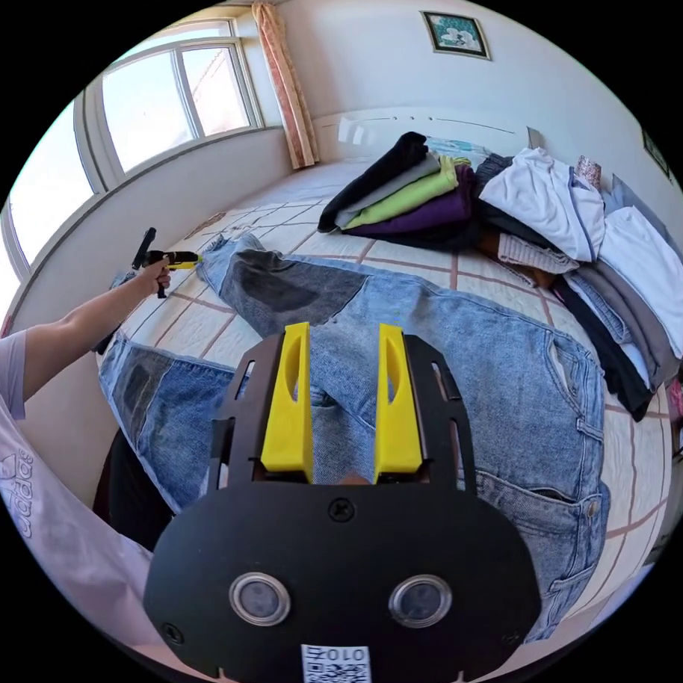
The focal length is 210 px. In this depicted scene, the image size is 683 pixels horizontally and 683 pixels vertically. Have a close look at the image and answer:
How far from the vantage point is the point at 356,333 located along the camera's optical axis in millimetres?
239

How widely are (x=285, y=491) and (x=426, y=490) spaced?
0.038 metres

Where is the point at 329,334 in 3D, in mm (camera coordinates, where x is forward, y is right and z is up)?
(234, -14, 8)

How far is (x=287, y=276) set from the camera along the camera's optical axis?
345mm

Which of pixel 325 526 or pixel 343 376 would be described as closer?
pixel 325 526

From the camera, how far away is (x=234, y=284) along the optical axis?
0.318 metres

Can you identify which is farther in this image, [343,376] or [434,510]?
[343,376]

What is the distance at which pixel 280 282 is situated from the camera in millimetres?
338

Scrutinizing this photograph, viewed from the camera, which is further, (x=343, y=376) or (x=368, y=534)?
(x=343, y=376)

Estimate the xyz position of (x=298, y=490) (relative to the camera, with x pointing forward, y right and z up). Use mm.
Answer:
(47, -12, -39)

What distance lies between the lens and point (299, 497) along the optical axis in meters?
0.045

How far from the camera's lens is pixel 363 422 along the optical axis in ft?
0.564

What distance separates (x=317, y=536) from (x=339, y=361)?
167 millimetres

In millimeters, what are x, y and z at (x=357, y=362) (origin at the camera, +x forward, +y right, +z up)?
(206, 16, -21)

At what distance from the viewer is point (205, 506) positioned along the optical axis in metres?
0.039

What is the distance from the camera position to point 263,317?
27.7 cm

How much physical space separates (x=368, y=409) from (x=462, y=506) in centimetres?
13.2

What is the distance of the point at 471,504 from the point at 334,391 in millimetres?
152

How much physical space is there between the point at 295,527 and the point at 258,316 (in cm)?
27.5

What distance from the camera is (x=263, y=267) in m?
0.361
